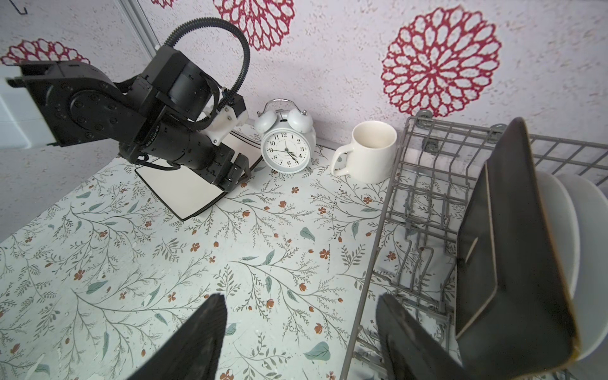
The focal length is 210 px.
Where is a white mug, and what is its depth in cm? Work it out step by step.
Position in the image: (370, 151)
Edges: (345, 145), (394, 157)
Size in the image = sqrt((394 - 345)^2 + (157 - 145)^2) = 50 px
Actual size ≈ 9.1 cm
Distance from the camera = focal length * actual size / size in the image = 210 * 9.1 / 50 = 38.2 cm
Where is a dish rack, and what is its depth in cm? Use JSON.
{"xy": [444, 151], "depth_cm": 43.1}
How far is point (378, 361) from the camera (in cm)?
26.8
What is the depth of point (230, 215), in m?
0.425
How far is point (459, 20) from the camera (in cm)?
30.7
